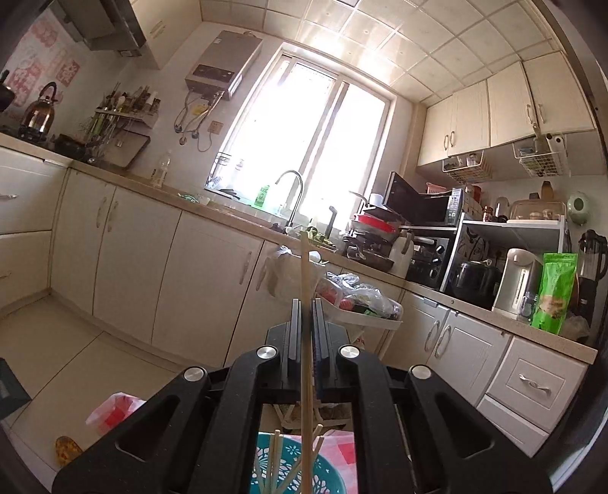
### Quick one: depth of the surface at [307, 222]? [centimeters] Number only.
156.5

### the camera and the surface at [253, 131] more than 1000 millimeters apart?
yep

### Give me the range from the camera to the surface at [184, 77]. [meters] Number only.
1.202

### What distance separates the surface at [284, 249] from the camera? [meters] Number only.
0.869

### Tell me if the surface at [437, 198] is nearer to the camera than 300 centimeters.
yep

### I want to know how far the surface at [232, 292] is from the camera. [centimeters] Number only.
94.1

